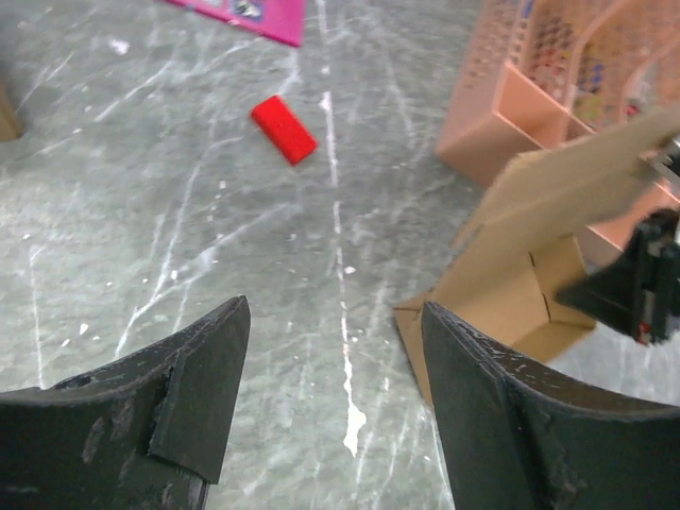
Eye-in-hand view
In the camera image, does the pink booklet fail to be on the gripper's right? -> Yes.
Suppose the gripper picks items starting from the bottom of the frame and working up. Which of the pink booklet or the red block located at (272, 114) does it pick second? -> The pink booklet.
Pulling the box located at (517, 244) to centre it in the picture: is the trailing edge its left or right side? -> Right.
